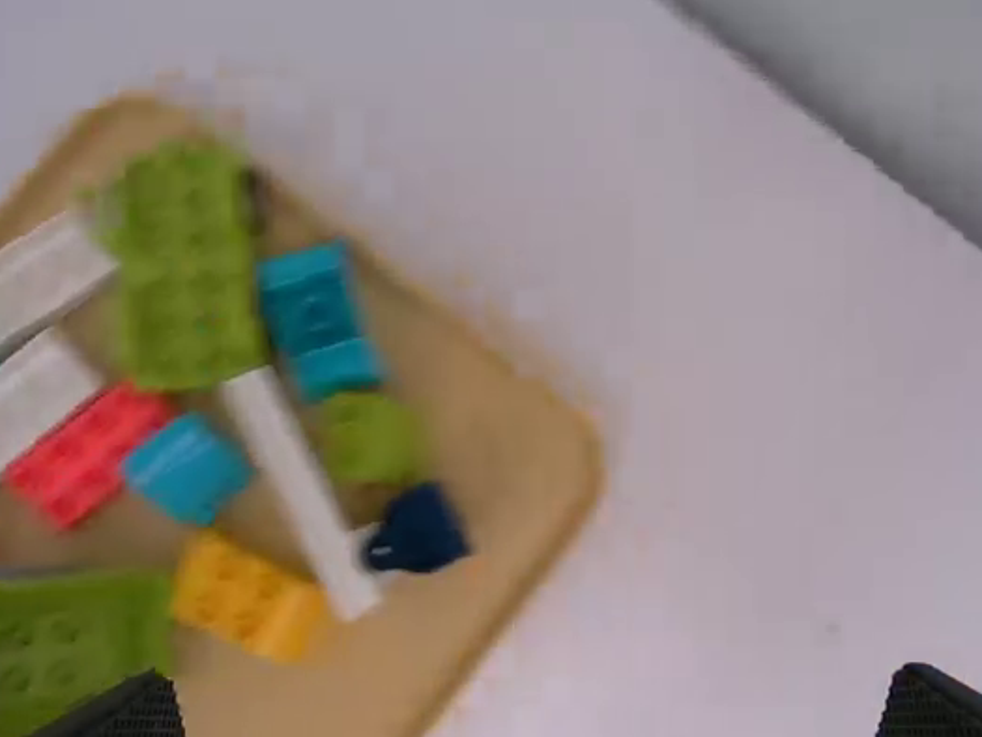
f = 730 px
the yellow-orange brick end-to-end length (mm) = 61
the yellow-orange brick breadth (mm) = 35
